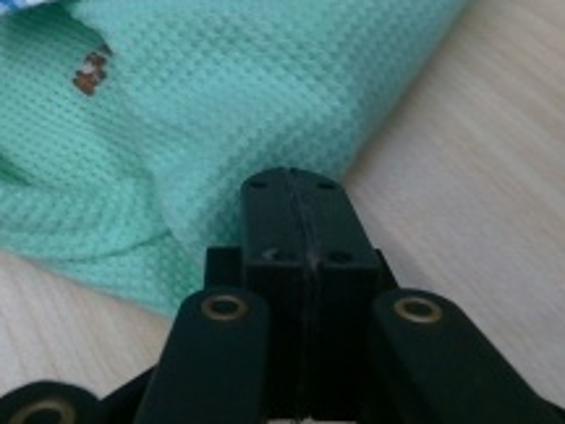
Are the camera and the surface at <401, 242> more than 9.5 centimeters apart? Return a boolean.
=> True
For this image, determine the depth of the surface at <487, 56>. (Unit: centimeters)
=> I'd say 14.0 centimeters.
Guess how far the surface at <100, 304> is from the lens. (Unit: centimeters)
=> About 11.2 centimeters.
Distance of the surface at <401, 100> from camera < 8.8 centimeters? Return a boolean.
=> False
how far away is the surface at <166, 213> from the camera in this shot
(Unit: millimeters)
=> Roughly 95 millimeters.
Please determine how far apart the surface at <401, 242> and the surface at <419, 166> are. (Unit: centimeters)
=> 1.9 centimeters
